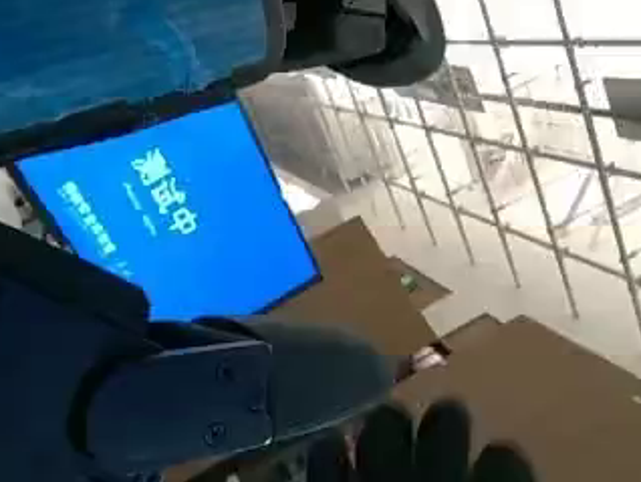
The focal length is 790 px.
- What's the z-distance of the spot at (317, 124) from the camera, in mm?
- It's about 5537 mm away.
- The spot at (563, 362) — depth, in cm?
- 350.0 cm from the camera.
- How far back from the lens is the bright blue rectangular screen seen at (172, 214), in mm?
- 1273 mm or so.
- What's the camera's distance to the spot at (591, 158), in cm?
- The depth is 390.3 cm.
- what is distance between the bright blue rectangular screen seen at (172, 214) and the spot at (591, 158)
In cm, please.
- Close to 307.0 cm.
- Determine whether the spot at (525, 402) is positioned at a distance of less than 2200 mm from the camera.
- Nope.
